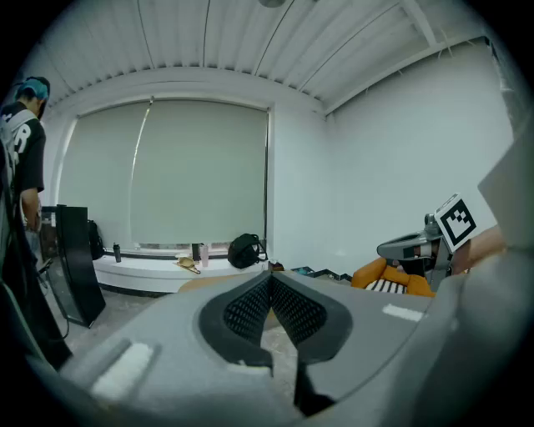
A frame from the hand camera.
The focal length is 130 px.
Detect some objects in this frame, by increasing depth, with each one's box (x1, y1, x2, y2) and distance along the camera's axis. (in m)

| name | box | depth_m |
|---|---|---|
| pink bottle | [200, 244, 209, 268] | 1.263 |
| black backpack | [228, 234, 268, 269] | 1.314 |
| window roller blind | [130, 100, 267, 244] | 1.355 |

